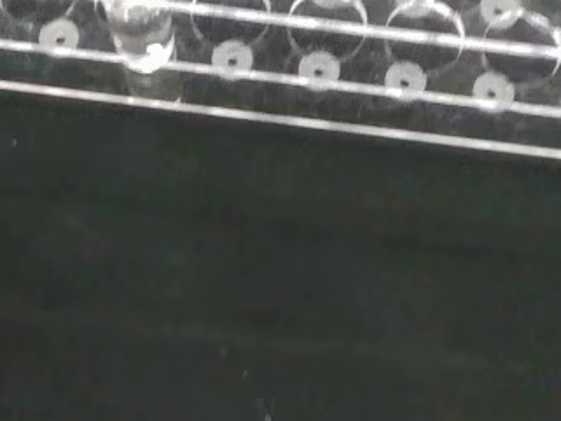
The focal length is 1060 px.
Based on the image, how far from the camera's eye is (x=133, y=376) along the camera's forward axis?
275mm

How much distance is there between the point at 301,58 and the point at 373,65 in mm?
20

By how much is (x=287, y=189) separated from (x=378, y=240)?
1.10 inches

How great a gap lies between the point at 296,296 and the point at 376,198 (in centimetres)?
3.5

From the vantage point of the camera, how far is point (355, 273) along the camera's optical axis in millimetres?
283

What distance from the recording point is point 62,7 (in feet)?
0.96

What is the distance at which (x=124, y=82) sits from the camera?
0.960 feet

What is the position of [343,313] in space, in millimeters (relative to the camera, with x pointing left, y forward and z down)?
(-16, 281, 27)

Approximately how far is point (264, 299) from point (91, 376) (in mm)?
48

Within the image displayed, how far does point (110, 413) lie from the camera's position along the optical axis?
27.2 centimetres

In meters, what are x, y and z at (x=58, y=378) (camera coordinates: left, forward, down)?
(0.056, 0.274, 0.043)

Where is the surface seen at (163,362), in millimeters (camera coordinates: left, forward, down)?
(30, 276, 39)

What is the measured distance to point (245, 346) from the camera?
0.911ft

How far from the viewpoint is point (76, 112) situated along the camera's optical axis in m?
0.29

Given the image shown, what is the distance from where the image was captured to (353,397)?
0.904ft

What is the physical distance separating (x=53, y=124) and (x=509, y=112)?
12.5 cm

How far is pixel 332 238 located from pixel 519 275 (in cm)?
5.0

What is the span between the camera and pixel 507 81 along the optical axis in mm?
291
